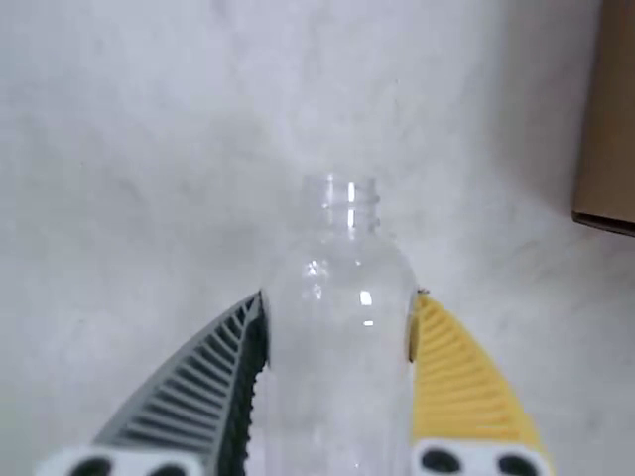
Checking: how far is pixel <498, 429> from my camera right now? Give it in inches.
3.3in
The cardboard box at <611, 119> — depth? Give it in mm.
141mm
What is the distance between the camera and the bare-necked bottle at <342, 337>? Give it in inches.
4.5in
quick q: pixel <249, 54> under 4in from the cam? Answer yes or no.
no
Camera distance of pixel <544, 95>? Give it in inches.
6.2in
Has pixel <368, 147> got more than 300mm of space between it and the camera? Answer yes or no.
no
